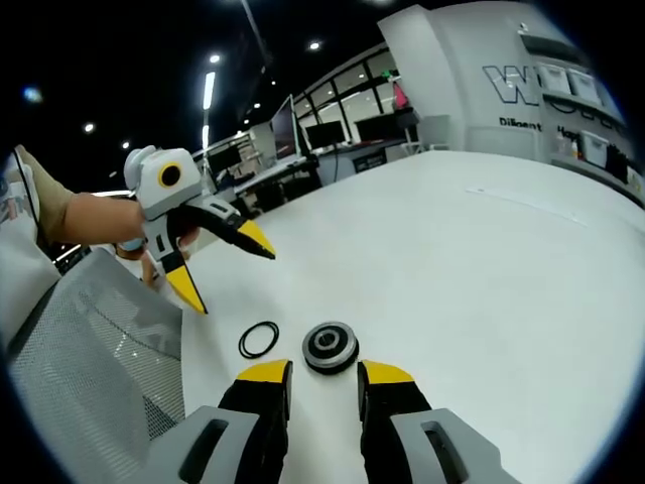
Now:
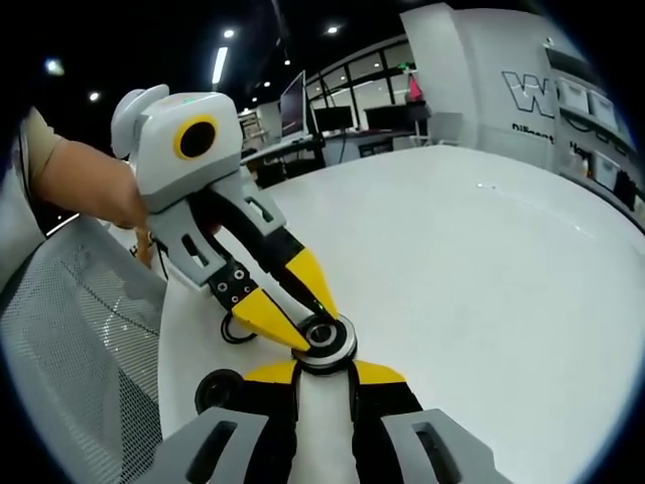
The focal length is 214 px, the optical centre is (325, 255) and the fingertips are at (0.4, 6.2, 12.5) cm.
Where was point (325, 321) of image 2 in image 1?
[329, 328]
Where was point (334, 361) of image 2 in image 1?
[341, 362]
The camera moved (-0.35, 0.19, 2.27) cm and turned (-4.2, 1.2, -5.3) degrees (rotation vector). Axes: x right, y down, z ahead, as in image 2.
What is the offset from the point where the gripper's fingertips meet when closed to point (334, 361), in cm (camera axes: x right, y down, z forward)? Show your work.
In image 1: (341, 362)
Lens distortion: too large to triangulate
Estimated depth ≈ 11.4 cm
Right of the camera ≈ 0.5 cm
Down from the camera ≈ 6.2 cm
Offset = (right, down, depth) - fingertips = (0.5, 6.2, 11.4) - (0.4, 6.2, 12.5) = (0.1, 0.0, -1.1) cm
If I closed now, would that point be between the fingertips? yes
